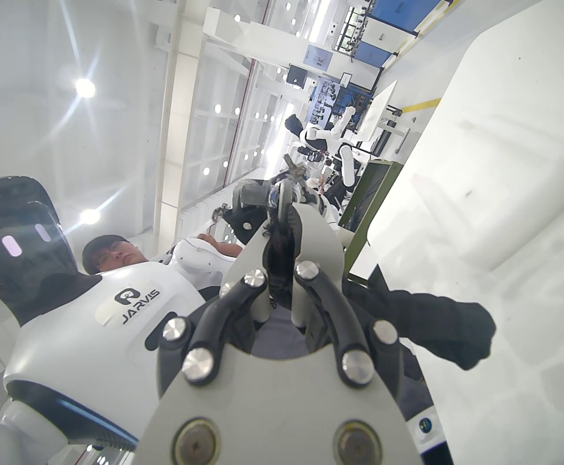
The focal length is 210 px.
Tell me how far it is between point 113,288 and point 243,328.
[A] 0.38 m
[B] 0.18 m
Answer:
A
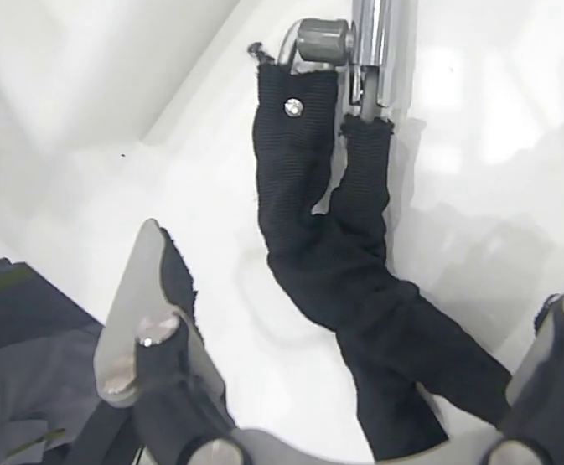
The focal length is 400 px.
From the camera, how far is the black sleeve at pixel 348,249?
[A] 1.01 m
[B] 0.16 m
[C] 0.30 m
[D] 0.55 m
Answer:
B
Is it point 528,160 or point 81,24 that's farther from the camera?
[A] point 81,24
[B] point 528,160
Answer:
A
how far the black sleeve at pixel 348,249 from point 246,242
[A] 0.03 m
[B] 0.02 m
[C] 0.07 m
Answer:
C
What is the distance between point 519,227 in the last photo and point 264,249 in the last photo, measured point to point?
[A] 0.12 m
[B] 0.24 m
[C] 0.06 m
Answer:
A
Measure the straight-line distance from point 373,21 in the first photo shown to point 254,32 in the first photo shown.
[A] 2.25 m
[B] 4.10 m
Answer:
A
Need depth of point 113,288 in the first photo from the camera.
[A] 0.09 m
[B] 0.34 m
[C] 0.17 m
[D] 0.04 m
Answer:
B
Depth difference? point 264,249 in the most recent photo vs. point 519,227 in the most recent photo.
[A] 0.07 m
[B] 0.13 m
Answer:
A
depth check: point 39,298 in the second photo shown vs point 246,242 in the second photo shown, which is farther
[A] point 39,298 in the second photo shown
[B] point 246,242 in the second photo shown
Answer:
A
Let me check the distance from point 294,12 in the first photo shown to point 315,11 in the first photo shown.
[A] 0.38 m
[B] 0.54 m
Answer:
B
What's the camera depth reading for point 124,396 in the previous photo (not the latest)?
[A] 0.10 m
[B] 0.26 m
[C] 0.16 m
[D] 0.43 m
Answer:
B
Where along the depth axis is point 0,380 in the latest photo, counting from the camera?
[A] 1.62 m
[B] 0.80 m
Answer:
B
